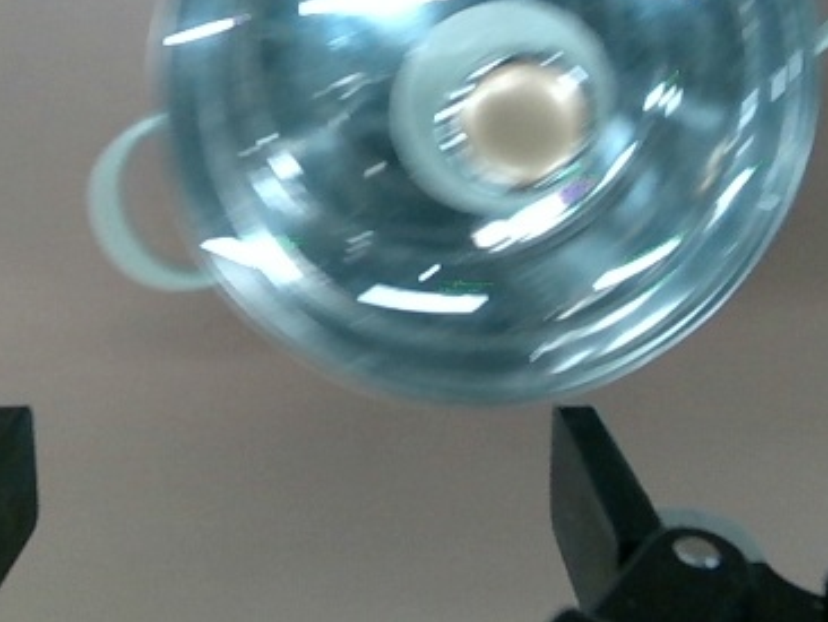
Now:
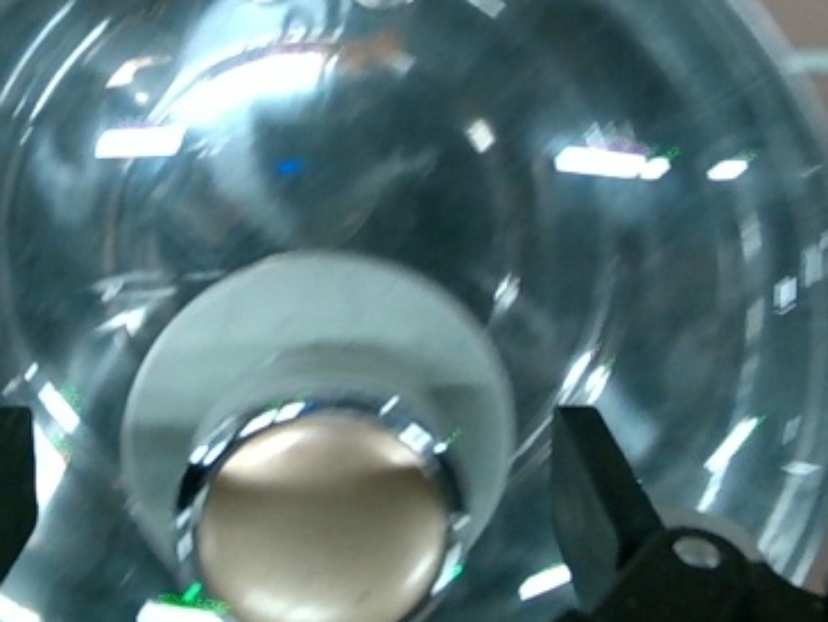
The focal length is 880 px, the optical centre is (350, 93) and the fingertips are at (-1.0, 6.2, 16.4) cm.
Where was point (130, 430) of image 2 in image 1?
[409, 100]
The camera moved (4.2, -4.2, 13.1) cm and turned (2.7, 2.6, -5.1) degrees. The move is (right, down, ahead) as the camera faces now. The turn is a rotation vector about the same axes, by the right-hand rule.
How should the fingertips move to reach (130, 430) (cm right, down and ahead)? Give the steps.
Same point in image 1: (409, 100)
Lens distortion: small
Without the rotation = (409, 100) rotated by (-2.7, -2.6, 5.1) degrees = (366, 145)
Parallax in y = 145 - 430 = -285 px
Pixels from centre = 145 - 93 = 52 px
Depth = (focal length * move down - pixels from centre * move ahead) / parallax = (880 * (-4.2) - 52 * 13.1) / (-285) = (-3696 - 681.2) / (-285) = -4377.2 / (-285) = 15.4 cm
Right of the camera = (x - centre x) * depth / focal length = (130 - 350) * 15.4 / 880 = -3.9 cm
Down from the camera = (y - centre y) * depth / focal length = (430 - 93) * 15.4 / 880 = 5.9 cm
From the fingertips = (right, down, depth) - fingertips = (-3.9, 5.9, 15.4) - (-1.0, 6.2, 16.4) = (-2.9, -0.3, -1.0) cm
Would closing now pinch that exact spot? maybe
